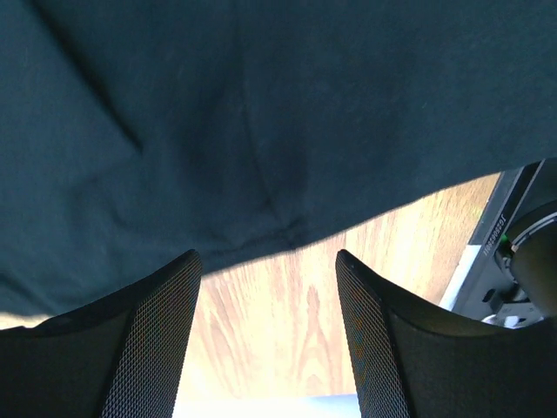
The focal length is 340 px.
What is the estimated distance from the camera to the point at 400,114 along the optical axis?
0.16 metres

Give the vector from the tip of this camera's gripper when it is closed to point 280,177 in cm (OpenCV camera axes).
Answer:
(0.6, -3.5, 2.7)

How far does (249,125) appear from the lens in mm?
158

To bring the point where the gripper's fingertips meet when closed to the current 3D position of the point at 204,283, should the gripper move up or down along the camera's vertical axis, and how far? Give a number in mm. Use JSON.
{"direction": "down", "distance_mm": 31}

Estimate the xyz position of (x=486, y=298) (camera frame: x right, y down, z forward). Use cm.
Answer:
(11.1, 4.6, 18.2)

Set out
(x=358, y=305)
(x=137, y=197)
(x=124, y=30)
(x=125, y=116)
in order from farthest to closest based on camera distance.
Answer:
(x=137, y=197), (x=125, y=116), (x=124, y=30), (x=358, y=305)

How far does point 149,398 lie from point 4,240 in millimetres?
166

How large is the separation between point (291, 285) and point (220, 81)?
0.15 m

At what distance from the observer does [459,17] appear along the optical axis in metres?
0.13

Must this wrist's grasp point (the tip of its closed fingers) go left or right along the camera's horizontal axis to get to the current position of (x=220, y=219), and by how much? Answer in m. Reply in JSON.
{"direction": "left", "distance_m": 0.028}

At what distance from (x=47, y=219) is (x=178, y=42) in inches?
4.97

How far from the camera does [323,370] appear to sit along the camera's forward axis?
1.062 feet

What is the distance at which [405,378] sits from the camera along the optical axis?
0.07 meters

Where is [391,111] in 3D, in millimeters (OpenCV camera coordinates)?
(51, -48, 158)

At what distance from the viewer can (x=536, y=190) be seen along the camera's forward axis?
181 mm

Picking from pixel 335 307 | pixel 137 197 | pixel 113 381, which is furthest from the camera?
pixel 335 307

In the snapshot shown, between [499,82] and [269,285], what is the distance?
17.4 centimetres

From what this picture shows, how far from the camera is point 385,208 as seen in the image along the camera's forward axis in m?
0.19

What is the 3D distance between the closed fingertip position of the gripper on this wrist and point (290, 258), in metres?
0.07

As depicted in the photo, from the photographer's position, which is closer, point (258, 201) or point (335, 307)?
point (258, 201)

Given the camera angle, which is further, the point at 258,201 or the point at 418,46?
the point at 258,201

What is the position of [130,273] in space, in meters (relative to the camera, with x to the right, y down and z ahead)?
(-0.096, 0.038, 0.218)

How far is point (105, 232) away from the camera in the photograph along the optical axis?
7.71 inches

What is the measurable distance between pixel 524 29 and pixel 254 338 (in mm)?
257

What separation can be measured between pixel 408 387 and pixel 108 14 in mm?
155

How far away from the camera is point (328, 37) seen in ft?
0.44

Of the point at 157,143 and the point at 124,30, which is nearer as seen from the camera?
the point at 124,30
